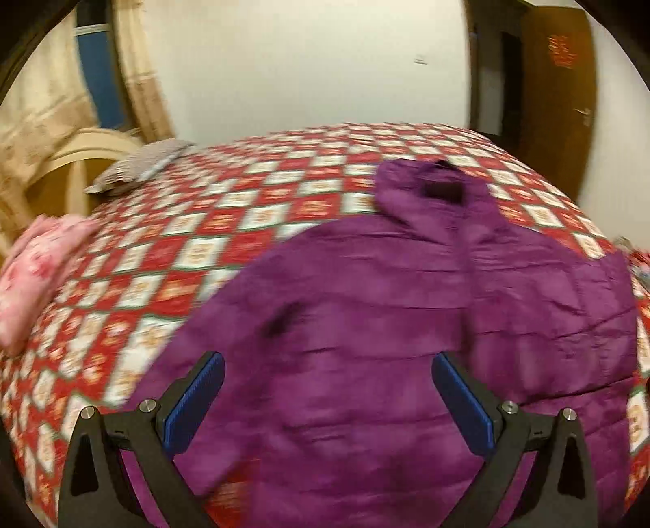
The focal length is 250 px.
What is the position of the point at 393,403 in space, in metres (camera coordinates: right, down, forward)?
(0.053, 0.098, 0.177)

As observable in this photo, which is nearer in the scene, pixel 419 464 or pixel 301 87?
pixel 419 464

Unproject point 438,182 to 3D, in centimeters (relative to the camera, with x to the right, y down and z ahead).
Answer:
(19.0, -16.7, 37.4)

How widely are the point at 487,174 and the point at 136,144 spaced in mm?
1876

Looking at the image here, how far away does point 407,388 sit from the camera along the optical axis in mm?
185

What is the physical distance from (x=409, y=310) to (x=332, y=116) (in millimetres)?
1976

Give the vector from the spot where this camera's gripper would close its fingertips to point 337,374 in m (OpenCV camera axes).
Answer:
(0.009, 0.041, 0.062)

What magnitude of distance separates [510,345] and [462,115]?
2300 millimetres

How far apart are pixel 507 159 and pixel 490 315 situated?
28.69 inches

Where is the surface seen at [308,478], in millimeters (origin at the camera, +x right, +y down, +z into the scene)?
(-14, 147, 142)

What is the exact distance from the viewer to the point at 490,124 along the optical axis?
278.9 centimetres

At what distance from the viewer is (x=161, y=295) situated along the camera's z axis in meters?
0.34

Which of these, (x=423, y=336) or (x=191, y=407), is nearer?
(x=191, y=407)

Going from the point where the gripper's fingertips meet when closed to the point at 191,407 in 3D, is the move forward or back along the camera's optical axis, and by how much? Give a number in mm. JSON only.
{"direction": "back", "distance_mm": 57}

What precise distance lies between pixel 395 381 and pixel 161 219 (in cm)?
62.0

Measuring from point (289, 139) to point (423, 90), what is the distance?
4.820 feet

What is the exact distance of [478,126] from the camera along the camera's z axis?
2.86 m

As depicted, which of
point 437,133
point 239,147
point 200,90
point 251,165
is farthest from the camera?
point 200,90

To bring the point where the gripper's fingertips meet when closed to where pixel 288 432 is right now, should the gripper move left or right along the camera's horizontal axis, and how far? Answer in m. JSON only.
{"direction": "left", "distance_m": 0.030}

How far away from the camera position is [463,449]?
0.14 m

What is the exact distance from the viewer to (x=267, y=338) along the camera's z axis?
0.21 metres

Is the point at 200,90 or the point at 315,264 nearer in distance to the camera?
the point at 315,264

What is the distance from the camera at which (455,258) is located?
29.3cm

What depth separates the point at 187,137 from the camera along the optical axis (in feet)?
5.24

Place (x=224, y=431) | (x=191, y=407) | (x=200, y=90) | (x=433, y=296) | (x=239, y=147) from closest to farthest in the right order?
1. (x=191, y=407)
2. (x=224, y=431)
3. (x=433, y=296)
4. (x=239, y=147)
5. (x=200, y=90)

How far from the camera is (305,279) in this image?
0.866 ft

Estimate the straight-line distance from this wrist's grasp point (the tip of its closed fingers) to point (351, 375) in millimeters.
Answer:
79
